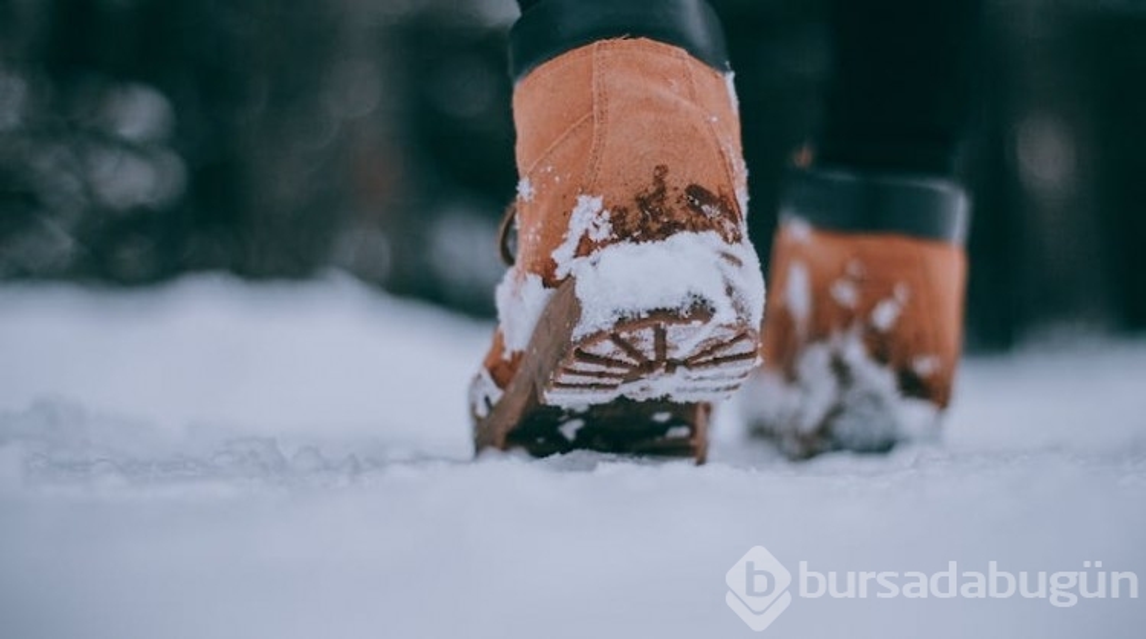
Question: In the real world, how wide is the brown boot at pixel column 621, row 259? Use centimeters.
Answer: Approximately 9 centimeters

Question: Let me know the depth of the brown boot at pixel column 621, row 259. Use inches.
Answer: Approximately 20 inches

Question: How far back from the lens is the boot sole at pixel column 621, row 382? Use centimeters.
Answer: Approximately 51 centimeters

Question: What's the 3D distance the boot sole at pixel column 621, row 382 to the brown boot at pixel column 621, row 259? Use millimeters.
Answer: Approximately 48 millimeters

